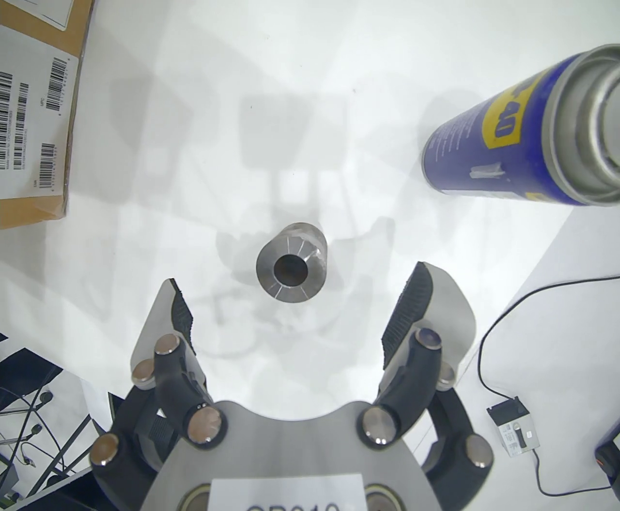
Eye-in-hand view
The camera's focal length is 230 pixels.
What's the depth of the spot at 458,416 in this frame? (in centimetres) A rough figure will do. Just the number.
7
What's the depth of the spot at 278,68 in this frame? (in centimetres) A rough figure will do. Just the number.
14
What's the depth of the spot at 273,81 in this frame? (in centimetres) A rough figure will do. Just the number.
14
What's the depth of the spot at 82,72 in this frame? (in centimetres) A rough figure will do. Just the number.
15
